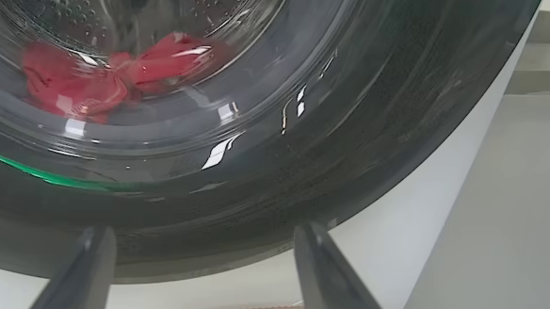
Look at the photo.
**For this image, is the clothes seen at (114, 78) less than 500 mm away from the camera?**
yep

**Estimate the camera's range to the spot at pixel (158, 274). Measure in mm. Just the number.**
338

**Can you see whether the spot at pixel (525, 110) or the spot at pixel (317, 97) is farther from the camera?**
spot at pixel (525, 110)

